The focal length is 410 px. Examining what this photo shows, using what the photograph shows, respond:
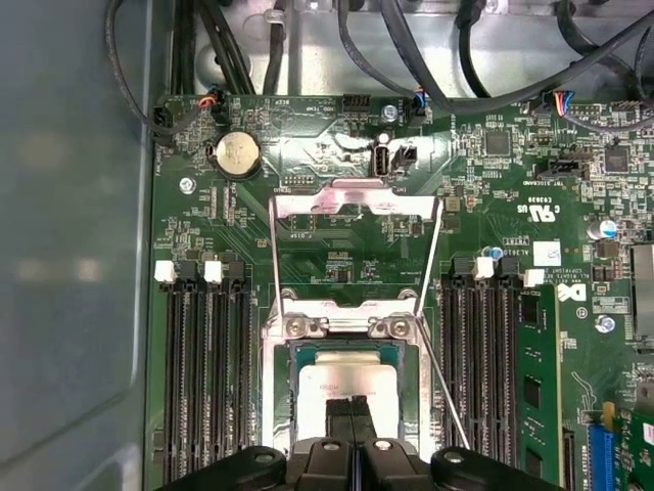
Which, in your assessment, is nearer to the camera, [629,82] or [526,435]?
[526,435]

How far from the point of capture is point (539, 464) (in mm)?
162

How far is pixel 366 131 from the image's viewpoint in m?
0.192

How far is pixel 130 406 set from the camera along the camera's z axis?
170mm

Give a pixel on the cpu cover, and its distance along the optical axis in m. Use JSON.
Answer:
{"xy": [353, 197], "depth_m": 0.140}

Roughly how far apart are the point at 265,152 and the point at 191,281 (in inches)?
2.68

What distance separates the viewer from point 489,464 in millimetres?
95

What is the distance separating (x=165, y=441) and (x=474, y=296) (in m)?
0.152

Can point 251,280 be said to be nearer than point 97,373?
No

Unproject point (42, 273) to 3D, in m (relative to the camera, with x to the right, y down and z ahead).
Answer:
(-0.082, 0.007, 0.117)

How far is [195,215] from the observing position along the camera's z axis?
18.8 centimetres

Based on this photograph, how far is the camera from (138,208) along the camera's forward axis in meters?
0.180

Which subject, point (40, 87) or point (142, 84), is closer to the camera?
point (40, 87)

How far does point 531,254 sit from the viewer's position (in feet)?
0.622

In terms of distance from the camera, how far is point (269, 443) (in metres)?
0.179

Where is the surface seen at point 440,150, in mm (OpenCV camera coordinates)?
(55, -47, 192)

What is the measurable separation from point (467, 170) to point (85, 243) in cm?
16.3

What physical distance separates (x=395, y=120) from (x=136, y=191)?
123 millimetres
